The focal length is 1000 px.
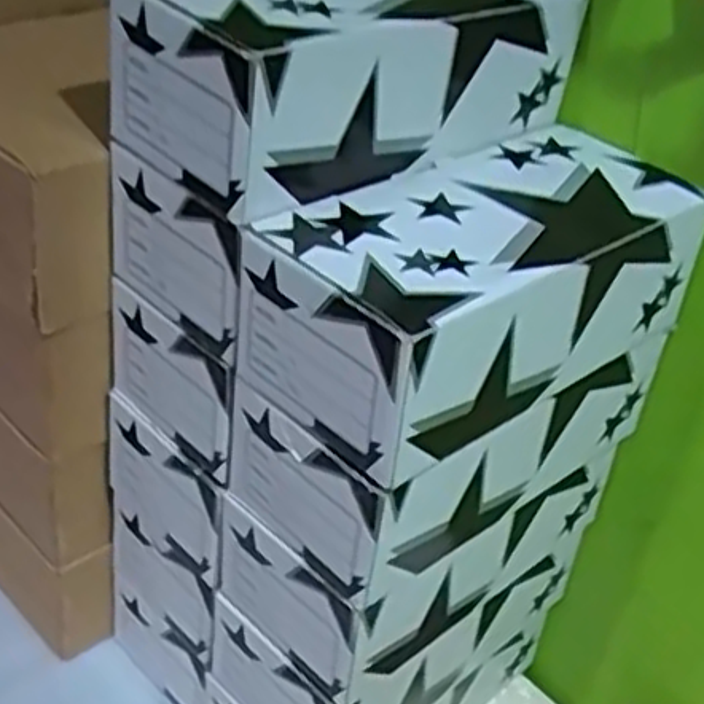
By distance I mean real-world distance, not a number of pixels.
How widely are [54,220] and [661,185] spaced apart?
1.181ft

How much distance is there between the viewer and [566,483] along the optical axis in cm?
67.4

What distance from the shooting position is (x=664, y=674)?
77.3 centimetres

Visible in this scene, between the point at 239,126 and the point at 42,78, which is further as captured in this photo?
the point at 42,78

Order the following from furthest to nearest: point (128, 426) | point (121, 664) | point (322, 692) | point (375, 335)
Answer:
point (121, 664) > point (128, 426) > point (322, 692) > point (375, 335)

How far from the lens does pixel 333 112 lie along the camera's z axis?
1.674 feet

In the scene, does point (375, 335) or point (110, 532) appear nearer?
point (375, 335)

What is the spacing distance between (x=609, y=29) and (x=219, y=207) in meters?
0.28

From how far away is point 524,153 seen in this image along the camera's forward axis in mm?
619

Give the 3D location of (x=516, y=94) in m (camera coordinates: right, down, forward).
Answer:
(0.101, -0.158, 0.615)

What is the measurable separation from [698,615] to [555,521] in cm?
13.7

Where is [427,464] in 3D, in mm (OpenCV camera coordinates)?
(39, 57, 510)

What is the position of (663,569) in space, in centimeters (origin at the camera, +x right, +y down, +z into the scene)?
(23.2, 16.2, 74.4)

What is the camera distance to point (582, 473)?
2.257 ft

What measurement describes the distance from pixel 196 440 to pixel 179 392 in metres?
0.03

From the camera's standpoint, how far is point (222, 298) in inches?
21.30

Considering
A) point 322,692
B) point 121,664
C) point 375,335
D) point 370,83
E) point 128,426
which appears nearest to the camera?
point 375,335

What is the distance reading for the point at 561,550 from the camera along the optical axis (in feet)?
2.48

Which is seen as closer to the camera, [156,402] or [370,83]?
[370,83]

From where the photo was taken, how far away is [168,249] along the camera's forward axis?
0.57 metres

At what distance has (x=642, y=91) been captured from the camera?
61.6 cm

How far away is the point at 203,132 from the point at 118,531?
0.38 m

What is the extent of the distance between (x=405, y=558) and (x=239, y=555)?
0.13 metres
